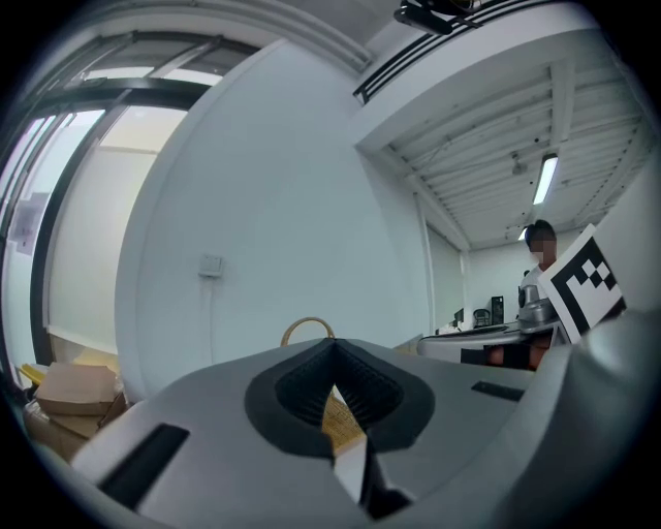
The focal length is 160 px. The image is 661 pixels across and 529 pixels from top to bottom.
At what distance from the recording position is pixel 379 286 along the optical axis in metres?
1.08

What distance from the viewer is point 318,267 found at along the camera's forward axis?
800mm

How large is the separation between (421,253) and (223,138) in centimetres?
199.9

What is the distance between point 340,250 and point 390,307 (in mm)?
620

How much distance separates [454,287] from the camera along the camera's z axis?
3.26m

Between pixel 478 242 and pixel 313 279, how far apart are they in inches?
226.43

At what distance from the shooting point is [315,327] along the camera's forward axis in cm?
73.2

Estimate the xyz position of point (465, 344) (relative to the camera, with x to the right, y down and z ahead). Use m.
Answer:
(0.106, 0.066, 0.095)

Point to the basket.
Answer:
(341, 422)

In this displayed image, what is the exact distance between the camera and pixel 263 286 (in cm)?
62.0

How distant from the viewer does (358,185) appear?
112.5 centimetres

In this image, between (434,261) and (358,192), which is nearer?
(358,192)

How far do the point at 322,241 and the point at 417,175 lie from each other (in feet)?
6.09

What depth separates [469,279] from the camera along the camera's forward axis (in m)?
4.07

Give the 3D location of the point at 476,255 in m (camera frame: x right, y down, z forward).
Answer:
(4.691, -0.236, 4.071)

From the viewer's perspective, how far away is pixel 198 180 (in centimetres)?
49.2

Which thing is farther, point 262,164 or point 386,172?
point 386,172

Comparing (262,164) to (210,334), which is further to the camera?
(262,164)
